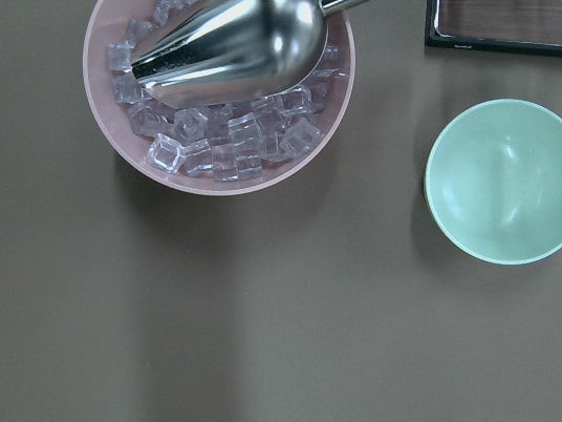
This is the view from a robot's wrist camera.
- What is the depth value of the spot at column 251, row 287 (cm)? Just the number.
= 44.2
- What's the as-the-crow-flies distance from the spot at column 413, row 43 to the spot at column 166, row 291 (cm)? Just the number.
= 32.3
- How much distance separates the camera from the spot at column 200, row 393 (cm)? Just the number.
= 43.9
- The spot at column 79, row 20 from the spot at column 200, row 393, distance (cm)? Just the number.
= 36.1
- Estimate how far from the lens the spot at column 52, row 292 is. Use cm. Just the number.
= 44.4
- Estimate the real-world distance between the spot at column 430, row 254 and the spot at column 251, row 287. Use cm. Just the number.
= 16.6
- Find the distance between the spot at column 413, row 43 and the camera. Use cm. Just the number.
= 45.0
